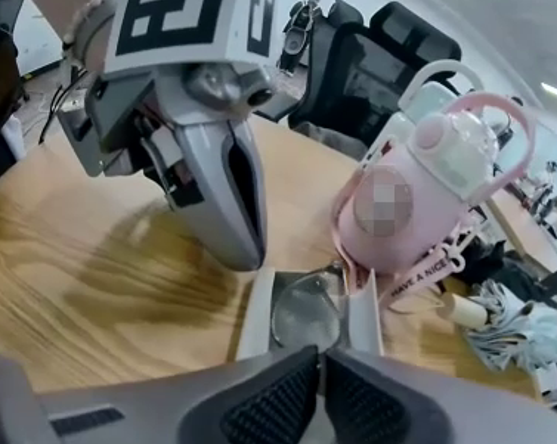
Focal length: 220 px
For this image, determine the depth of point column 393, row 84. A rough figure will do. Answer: The camera is 0.68 m from point column 393, row 84.
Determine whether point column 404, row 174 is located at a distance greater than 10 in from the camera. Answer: No.
